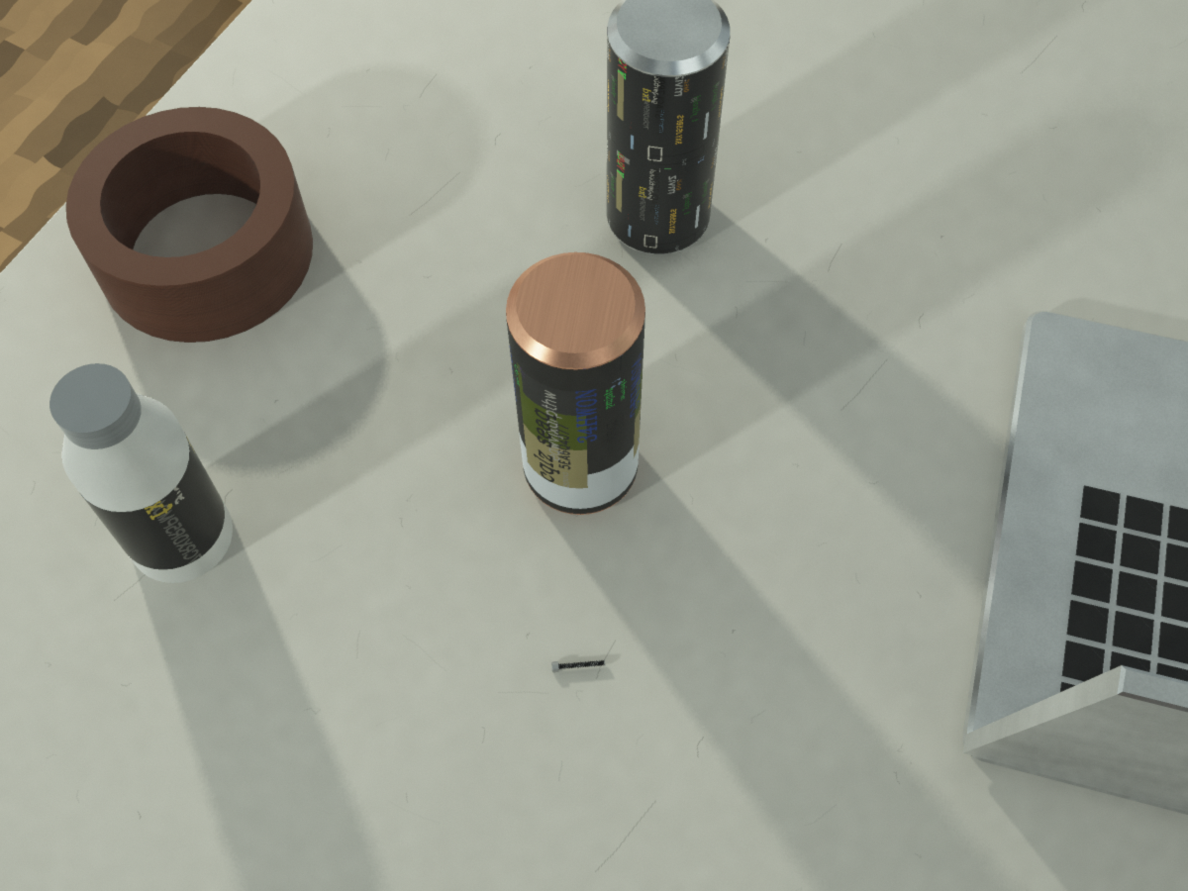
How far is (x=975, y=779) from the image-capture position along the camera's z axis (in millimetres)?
557

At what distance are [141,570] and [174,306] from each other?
0.125m

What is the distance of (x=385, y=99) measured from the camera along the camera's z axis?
2.412 feet

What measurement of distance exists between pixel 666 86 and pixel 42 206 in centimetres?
139.1

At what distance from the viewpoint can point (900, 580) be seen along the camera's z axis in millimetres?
599

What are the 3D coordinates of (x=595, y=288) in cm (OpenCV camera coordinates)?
(0.1, -6.0, 51.2)

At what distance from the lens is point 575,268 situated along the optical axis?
0.517 m

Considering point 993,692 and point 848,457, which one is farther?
point 848,457

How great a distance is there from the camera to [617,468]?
0.584m

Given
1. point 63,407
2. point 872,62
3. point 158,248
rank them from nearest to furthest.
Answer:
point 63,407 < point 158,248 < point 872,62

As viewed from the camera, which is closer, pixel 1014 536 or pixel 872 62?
pixel 1014 536

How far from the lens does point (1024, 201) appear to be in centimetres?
69.9

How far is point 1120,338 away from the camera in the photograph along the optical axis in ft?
2.116

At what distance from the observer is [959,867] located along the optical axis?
21.27 inches

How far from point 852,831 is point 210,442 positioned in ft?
1.107

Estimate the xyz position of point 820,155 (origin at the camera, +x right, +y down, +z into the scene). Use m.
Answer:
(0.120, -0.153, 0.715)

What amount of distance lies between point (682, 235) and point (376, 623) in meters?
0.242
